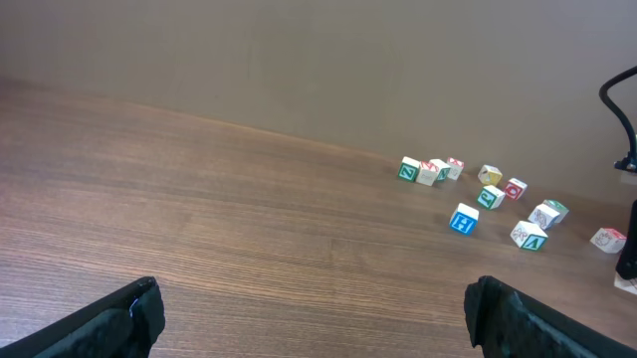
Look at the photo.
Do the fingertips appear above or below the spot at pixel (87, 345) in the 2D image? above
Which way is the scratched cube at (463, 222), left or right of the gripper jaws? right
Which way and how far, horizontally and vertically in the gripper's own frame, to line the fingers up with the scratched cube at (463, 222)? 20.5 cm to the right, then 18.5 cm down
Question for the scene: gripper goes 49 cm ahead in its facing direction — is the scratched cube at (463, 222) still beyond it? no
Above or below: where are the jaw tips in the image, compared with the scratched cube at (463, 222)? below
